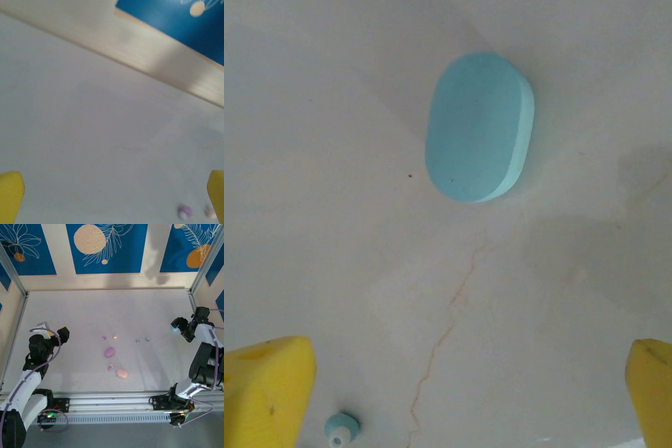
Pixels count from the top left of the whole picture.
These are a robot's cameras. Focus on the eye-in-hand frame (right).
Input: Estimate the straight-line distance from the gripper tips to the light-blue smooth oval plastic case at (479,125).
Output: approx. 86 millimetres
